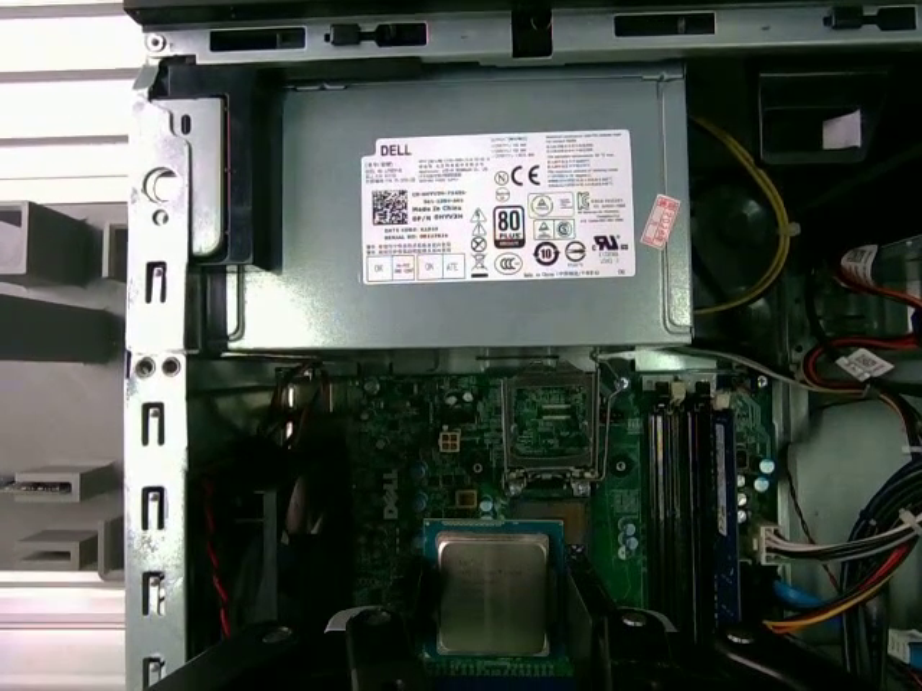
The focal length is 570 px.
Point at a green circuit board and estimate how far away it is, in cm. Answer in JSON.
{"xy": [434, 461], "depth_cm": 30.1}
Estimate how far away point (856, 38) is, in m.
0.151
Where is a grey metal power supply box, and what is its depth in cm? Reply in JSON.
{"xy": [461, 202], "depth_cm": 16.3}
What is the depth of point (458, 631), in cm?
15.0
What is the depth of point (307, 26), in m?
0.156
